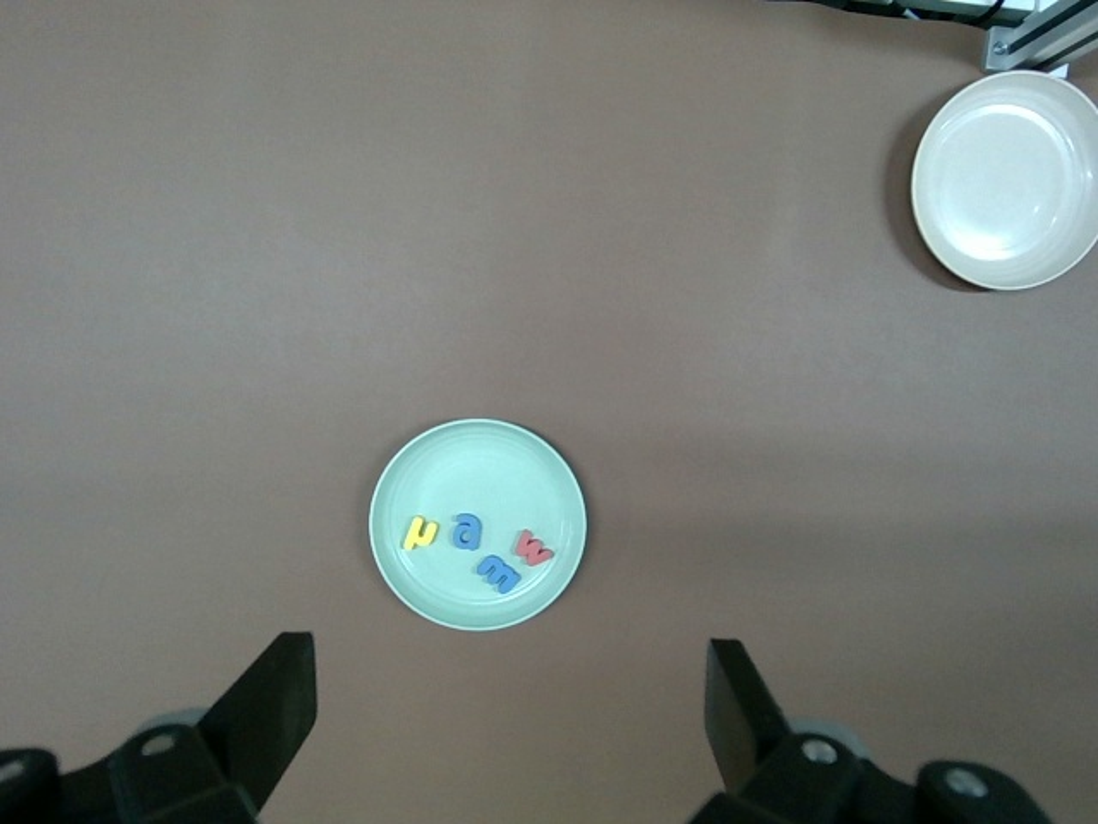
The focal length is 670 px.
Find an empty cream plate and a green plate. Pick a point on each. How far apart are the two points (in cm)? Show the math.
Empty cream plate: pixel (961, 191), depth ≈ 63.4 cm
Green plate: pixel (477, 450), depth ≈ 62.8 cm
Offset across the image ≈ 52.6 cm
Depth offset = 63.4 - 62.8 = 0.6 cm
Straight-line distance = √(offset across the image² + depth offset²) = √(52.6² + 0.6²) = 52.6 cm
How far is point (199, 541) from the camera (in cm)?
62.5
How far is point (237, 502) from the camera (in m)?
0.62
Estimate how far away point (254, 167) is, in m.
0.60
